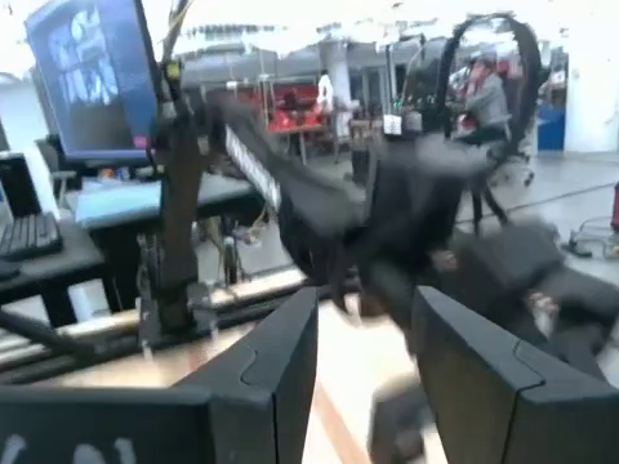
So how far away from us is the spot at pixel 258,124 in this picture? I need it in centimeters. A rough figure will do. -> 40
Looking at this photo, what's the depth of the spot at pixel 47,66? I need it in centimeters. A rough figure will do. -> 125
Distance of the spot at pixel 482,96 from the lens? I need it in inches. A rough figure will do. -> 197
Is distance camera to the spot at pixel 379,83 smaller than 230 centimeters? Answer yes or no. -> no
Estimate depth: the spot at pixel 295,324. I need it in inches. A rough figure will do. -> 3
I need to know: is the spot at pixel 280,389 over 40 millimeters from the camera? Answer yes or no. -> yes
